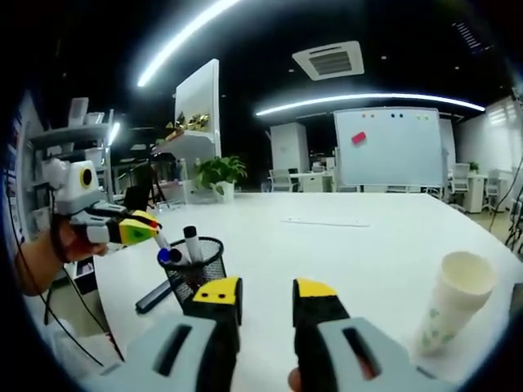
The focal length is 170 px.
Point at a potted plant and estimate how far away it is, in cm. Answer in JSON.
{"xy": [218, 173], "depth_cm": 101.0}
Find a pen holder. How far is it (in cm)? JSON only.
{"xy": [185, 278], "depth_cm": 15.3}
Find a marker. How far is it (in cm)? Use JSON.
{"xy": [189, 232], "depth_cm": 15.4}
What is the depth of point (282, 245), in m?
0.411
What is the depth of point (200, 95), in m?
1.356
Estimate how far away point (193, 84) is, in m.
1.398
